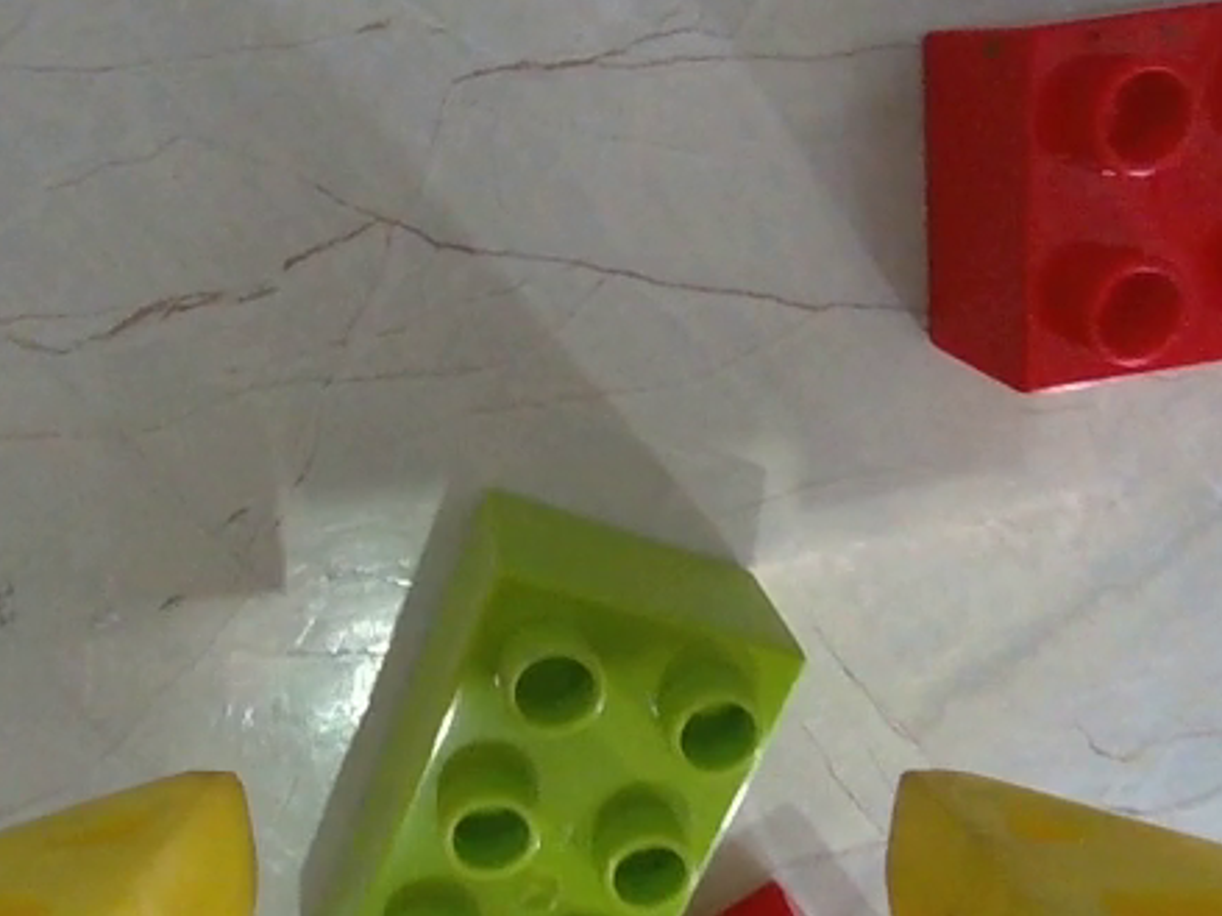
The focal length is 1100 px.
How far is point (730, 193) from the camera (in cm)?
10.7
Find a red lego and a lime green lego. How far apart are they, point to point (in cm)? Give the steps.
Red lego: at (1178, 185), depth ≈ 9.2 cm
Lime green lego: at (605, 677), depth ≈ 9.6 cm
Offset in the image plane ≈ 6.4 cm
Depth offset = 9.6 - 9.2 = 0.4 cm
Straight-line distance = √(offset in the image plane² + depth offset²) = √(6.4² + 0.4²) = 6.4 cm
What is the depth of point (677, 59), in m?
0.102
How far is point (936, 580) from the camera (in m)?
0.124
